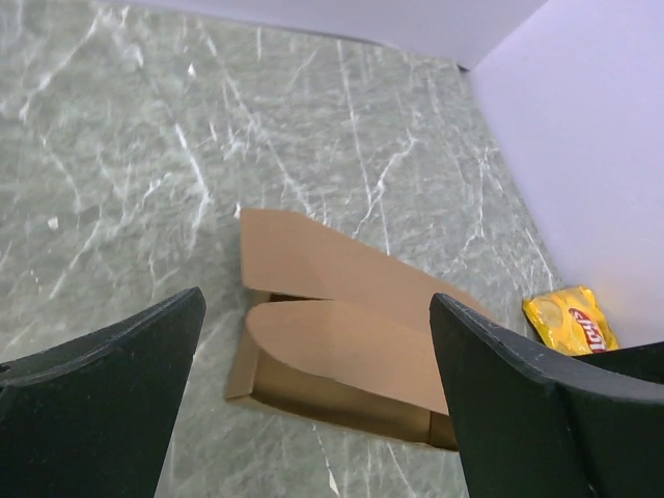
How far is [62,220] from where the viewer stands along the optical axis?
364 millimetres

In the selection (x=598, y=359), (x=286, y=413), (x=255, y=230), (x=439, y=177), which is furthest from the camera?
(x=439, y=177)

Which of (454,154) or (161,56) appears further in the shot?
(454,154)

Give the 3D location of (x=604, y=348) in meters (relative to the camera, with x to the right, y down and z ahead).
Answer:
(0.451, 0.159, 0.662)

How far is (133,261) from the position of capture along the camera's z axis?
0.383 meters

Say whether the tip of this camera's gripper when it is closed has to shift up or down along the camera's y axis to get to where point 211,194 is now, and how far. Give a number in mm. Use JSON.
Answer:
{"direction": "up", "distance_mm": 81}

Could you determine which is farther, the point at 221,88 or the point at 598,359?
the point at 221,88

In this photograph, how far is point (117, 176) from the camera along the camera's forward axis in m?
0.403

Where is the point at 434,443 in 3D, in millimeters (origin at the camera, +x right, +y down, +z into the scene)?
(122, 225, 474)

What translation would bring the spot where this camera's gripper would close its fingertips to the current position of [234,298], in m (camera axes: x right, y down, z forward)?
(-0.093, 0.031, 0.273)

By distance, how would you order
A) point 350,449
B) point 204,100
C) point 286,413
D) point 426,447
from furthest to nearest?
point 204,100 > point 426,447 > point 350,449 > point 286,413

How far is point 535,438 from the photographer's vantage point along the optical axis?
0.235ft

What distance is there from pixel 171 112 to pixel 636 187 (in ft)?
2.455

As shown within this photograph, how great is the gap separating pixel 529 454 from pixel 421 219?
563 mm

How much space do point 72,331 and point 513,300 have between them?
24.26 inches

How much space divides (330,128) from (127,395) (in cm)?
53.9

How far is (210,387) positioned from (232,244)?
15.0 centimetres

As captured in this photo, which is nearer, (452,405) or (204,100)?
(452,405)

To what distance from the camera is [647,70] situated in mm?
654

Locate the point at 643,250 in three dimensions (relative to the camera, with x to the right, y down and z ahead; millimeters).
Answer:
(548, -2, 702)

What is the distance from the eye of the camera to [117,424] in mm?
92

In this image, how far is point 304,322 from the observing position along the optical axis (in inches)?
9.74

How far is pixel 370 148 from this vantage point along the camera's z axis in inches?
24.38

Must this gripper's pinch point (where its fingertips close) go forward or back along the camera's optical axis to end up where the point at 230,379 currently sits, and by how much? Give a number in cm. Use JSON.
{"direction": "forward", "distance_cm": 24.1}

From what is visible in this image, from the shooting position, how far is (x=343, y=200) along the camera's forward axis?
1.812 feet

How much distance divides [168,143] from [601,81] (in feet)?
2.386

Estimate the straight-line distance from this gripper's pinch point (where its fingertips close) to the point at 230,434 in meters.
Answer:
0.283
